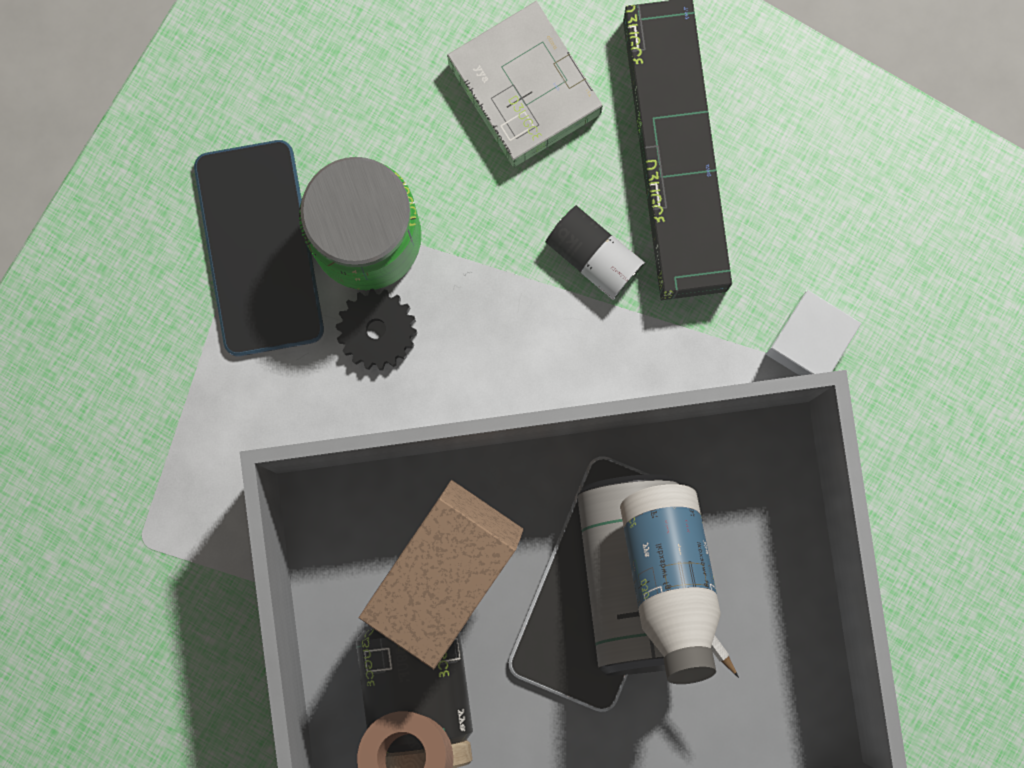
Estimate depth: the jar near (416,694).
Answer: 4.3 ft.
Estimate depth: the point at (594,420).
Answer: 4.2 ft.
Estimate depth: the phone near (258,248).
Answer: 4.6 ft.
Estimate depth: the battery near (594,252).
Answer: 4.5 ft.
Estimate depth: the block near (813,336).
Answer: 4.4 ft.
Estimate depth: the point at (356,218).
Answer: 4.3 ft.
